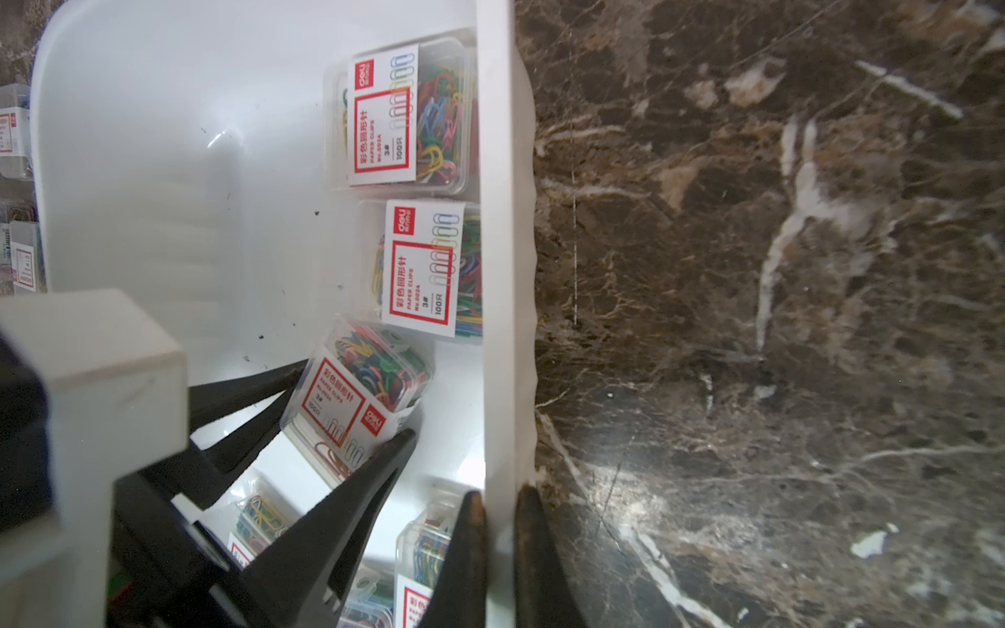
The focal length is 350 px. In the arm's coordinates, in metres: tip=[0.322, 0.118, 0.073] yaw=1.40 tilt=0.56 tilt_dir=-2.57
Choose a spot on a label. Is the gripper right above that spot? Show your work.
Label: pixel (382, 94)
Where the gripper would land: (559, 428)
Error right in the image ≈ -0.065 m
Error up in the image ≈ 0.128 m
Image right, in the arm's axes = (cos(yaw), sin(yaw)) = (cos(1.40), sin(1.40)) = (0.170, 0.985)
Image up, in the arm's axes = (-sin(yaw), cos(yaw)) = (-0.985, 0.170)
Move = error right * image right + error up * image up = -0.065 * (0.170, 0.985) + 0.128 * (-0.985, 0.170) = (-0.137, -0.042) m
Target = tip + move = (0.322, 0.118) + (-0.137, -0.042) = (0.185, 0.076) m
Distance to move = sqrt((-0.137)^2 + (-0.042)^2) = 0.143 m
Lined up (within 0.02 m)? 0.143 >= 0.02, so no
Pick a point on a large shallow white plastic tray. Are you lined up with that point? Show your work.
Large shallow white plastic tray: pixel (242, 225)
Where the gripper would land: (559, 428)
Error right in the image ≈ -0.194 m
Error up in the image ≈ 0.091 m
Image right, in the arm's axes = (cos(yaw), sin(yaw)) = (cos(1.40), sin(1.40)) = (0.170, 0.985)
Image up, in the arm's axes = (-sin(yaw), cos(yaw)) = (-0.985, 0.170)
Move = error right * image right + error up * image up = -0.194 * (0.170, 0.985) + 0.091 * (-0.985, 0.170) = (-0.123, -0.176) m
Target = tip + move = (0.322, 0.118) + (-0.123, -0.176) = (0.199, -0.058) m
Distance to move = sqrt((-0.123)^2 + (-0.176)^2) = 0.215 m
Lined up (within 0.02 m)? 0.215 >= 0.02, so no
